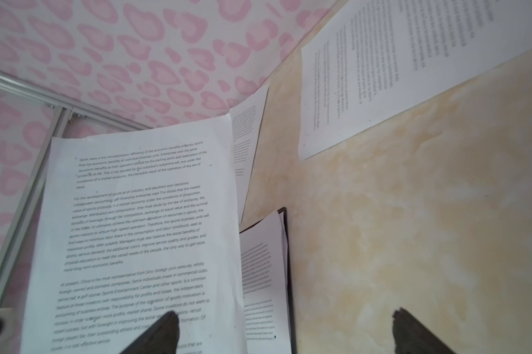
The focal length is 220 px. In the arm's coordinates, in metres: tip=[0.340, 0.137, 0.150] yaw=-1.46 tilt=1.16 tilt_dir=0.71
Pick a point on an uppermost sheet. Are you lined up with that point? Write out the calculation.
Uppermost sheet: at (392, 52)
Spot straight below the gripper: (423, 308)
Gap right in the image ≈ 0.025 m (measured in the arm's xy plane; from this camera angle, the point appears left of the landing spot)
Gap up in the image ≈ 0.247 m
Image right, in the arm's axes = (cos(yaw), sin(yaw)) = (cos(-1.46), sin(-1.46)) = (0.111, -0.994)
Image up, in the arm's axes = (-sin(yaw), cos(yaw)) = (0.994, 0.111)
Move = gap right × image right + gap up × image up = 0.025 × (0.111, -0.994) + 0.247 × (0.994, 0.111) = (0.248, 0.003) m
Goal = tip + move = (0.340, 0.137) + (0.248, 0.003) = (0.588, 0.140) m
Distance to move = √(0.248² + 0.003²) = 0.248 m
Lined up (within 0.02 m)? 0.248 ≥ 0.02, so no
